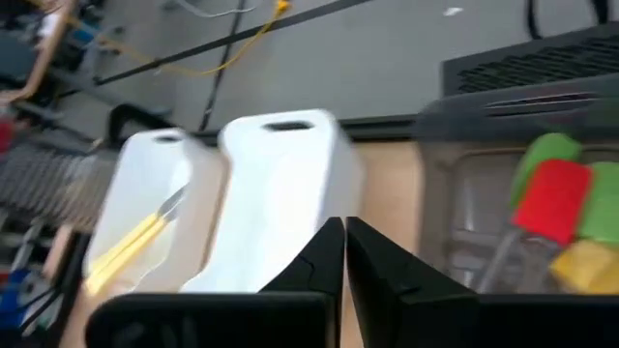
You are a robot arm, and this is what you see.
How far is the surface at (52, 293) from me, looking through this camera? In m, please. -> 0.543 m
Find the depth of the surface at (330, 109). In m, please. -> 1.394 m
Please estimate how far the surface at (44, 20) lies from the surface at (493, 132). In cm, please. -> 232.4 cm
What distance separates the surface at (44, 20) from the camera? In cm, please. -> 170.5 cm
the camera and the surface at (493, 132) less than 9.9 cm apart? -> no
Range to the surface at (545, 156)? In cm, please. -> 21.9 cm
